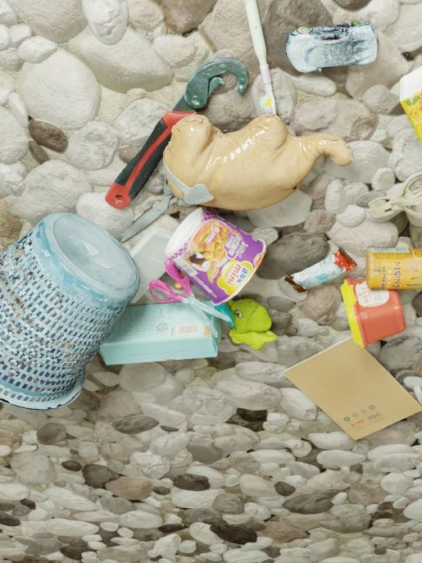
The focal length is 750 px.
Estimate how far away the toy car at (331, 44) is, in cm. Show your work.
Edge pixels: (285, 52), (377, 39)
Physical size across the line of sight ≈ 10.4 cm
Size in the image = √((377 - 285)² + (52 - 39)²) = 93 px
Distance from the camera = focal length × physical size / size in the image = 750 × 10.4 / 93 = 83.9 cm
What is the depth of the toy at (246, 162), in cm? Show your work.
Edge pixels: (162, 159), (352, 159)
Physical size across the line of sight ≈ 23.2 cm
Size in the image = 352 - 162 = 190 px
Distance from the camera = focal length × physical size / size in the image = 750 × 23.2 / 190 = 91.6 cm
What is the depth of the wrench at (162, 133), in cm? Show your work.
Edge pixels: (104, 198), (242, 63)
Physical size across the line of sight ≈ 23.8 cm
Size in the image = √((242 - 104)² + (198 - 63)²) = 193 px
Distance from the camera = focal length × physical size / size in the image = 750 × 23.8 / 193 = 92.5 cm
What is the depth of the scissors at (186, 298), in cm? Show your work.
Edge pixels: (165, 267), (233, 324)
Physical size across the line of sight ≈ 12.6 cm
Size in the image = √((233 - 165)² + (324 - 267)²) = 89 px
Distance from the camera = focal length × physical size / size in the image = 750 × 12.6 / 89 = 106.2 cm
